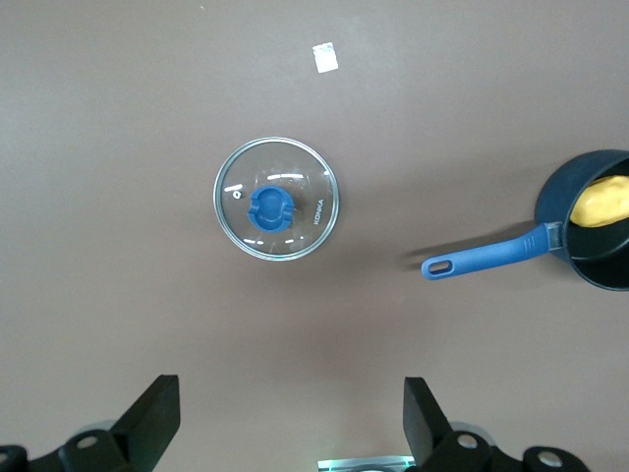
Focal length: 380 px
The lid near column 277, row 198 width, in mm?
169
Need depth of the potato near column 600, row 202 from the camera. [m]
0.482
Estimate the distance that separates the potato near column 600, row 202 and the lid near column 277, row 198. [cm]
41.1
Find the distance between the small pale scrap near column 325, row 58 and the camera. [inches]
18.7
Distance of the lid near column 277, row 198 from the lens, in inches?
18.9
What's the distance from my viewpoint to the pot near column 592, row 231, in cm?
52.6
